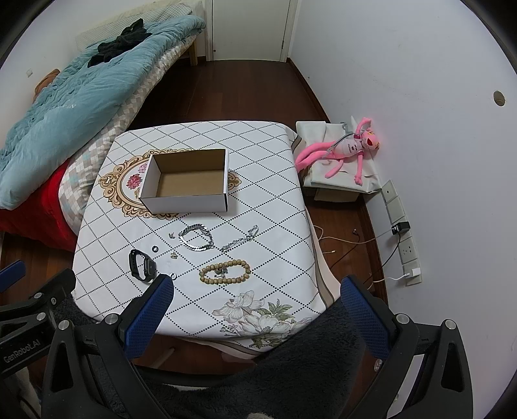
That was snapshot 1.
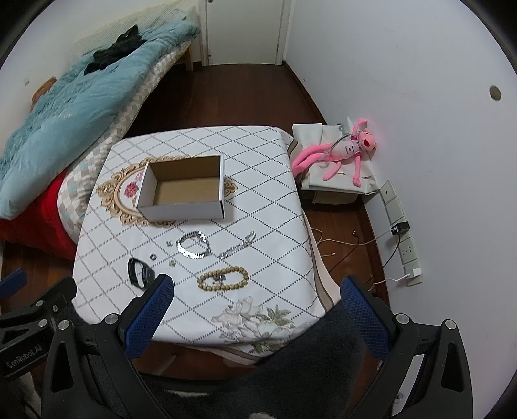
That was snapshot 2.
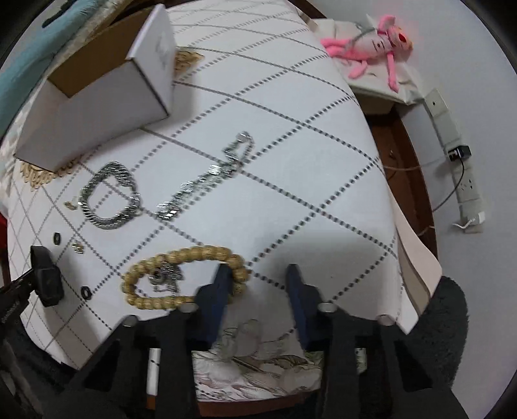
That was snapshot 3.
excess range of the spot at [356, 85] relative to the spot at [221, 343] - 11.8 inches
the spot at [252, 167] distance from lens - 5.4 inches
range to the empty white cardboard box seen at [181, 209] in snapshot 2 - 14.9 inches
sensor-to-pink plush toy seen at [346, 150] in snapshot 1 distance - 32.7 inches
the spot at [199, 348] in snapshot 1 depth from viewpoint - 25.3 inches
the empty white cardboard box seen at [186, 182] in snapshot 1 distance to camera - 17.8 inches
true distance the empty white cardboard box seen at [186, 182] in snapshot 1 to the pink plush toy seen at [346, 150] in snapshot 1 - 29.0 inches
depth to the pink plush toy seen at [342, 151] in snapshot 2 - 32.9 inches
